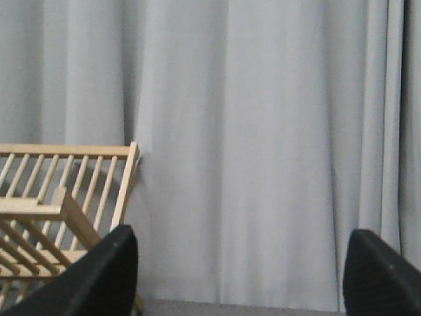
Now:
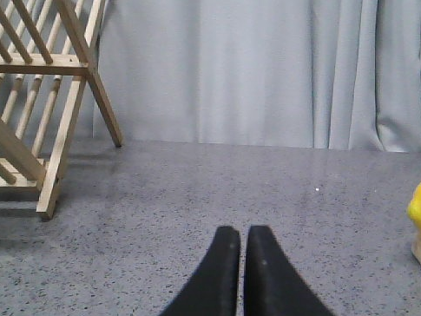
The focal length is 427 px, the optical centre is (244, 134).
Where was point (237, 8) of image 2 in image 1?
[258, 172]
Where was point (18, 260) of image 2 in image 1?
out of view
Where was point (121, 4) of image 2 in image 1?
[146, 175]
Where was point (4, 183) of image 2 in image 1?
out of view
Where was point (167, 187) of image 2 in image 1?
out of view
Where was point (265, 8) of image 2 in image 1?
[286, 176]
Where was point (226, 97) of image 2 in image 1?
[247, 257]
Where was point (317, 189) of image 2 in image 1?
out of view
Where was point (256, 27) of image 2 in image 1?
[277, 192]
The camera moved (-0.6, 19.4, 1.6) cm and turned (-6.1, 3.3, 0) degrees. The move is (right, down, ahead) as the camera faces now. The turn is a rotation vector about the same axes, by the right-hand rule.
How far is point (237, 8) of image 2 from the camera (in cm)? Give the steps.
In image 1: (258, 172)
Lens distortion: small
Corrected for the turn = (258, 172) rotated by (6.1, -3.3, 0) degrees = (233, 126)
Parallax in y = 126 − 8 = 118 px
Pixels from centre = 126 − 134 = -8 px
Depth = (focal length × move down − pixels from centre × move ahead) / parallax = (427 × 19.4 − (-8) × 1.6) / 118 = (8283.8 − (-12.8)) / 118 = 8296.6 / 118 = 70.3 cm
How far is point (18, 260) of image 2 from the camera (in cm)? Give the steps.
In image 1: out of view, so can't triangulate
Estimated depth ≈ 35.2 cm
